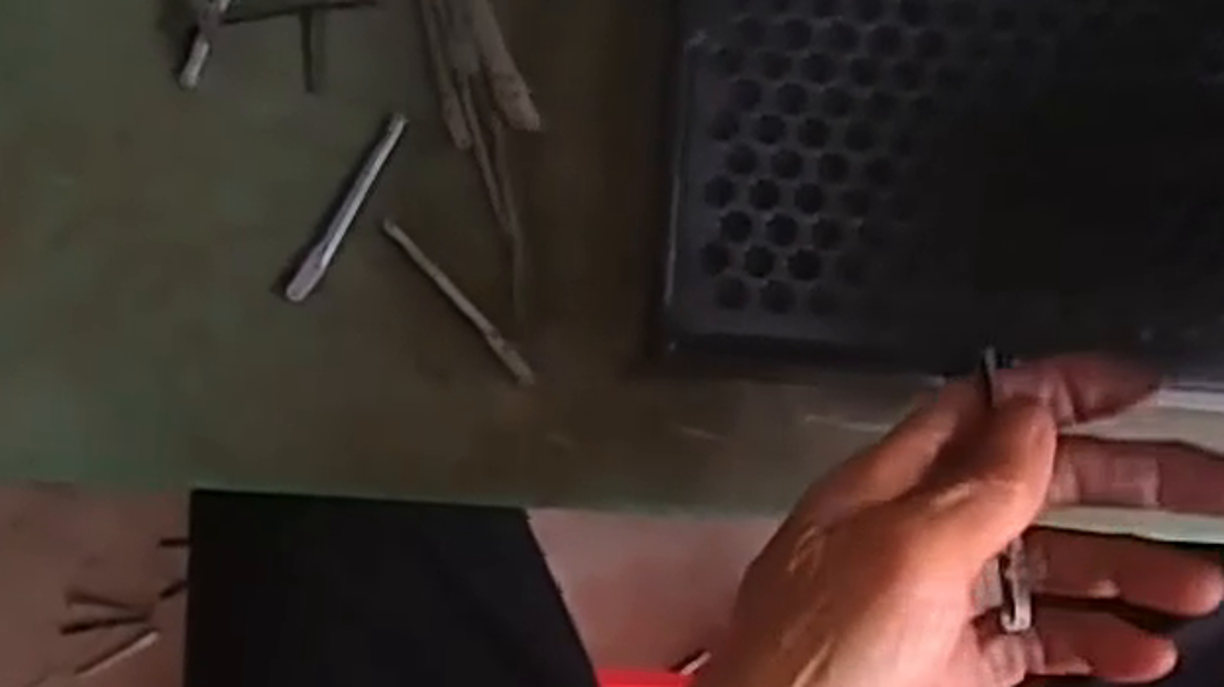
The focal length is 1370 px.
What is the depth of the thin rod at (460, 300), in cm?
42.8
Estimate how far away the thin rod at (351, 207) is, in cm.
43.1
